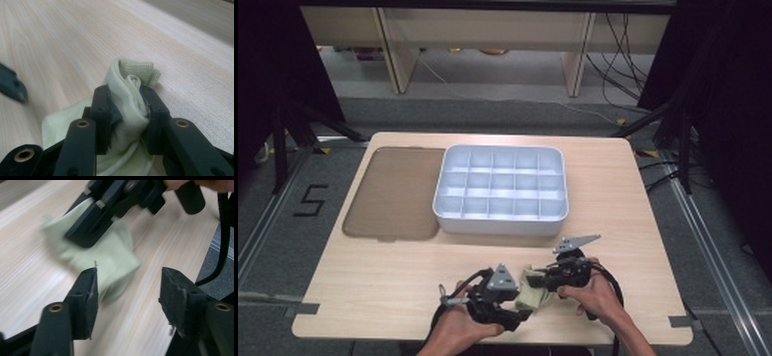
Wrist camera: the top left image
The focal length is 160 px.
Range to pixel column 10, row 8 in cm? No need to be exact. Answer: 29
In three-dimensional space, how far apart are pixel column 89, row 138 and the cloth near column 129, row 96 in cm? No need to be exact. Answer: 3
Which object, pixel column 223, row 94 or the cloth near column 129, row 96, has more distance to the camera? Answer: pixel column 223, row 94
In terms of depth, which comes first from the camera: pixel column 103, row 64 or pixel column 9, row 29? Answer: pixel column 103, row 64
